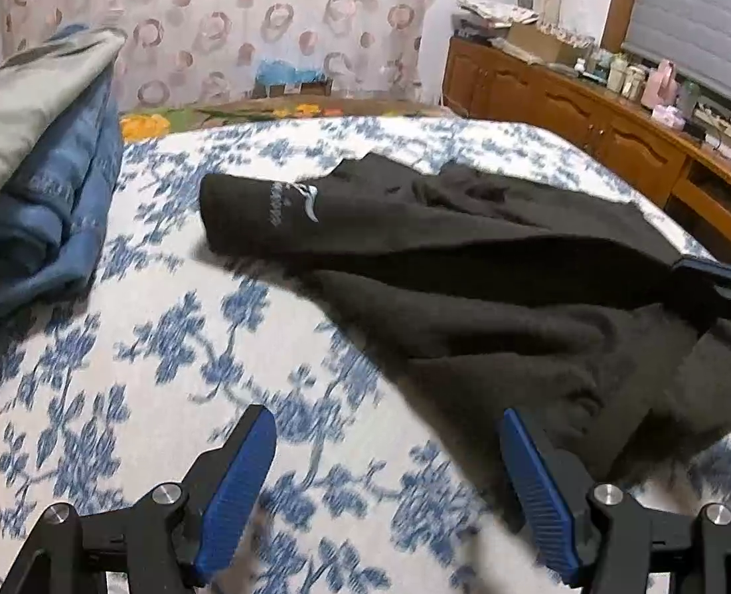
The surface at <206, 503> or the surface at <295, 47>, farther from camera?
The surface at <295, 47>.
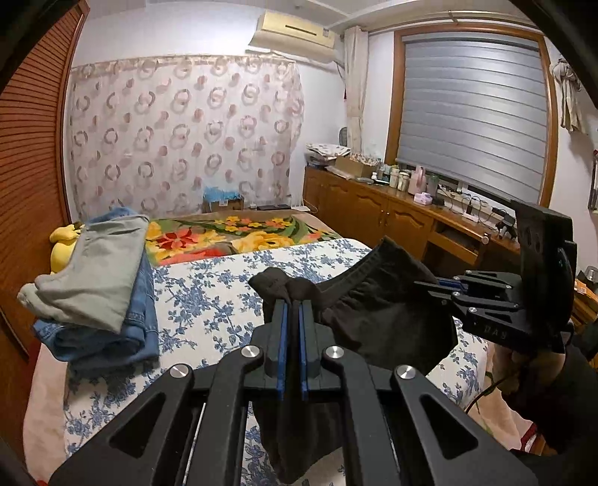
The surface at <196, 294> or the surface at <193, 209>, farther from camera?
The surface at <193, 209>.
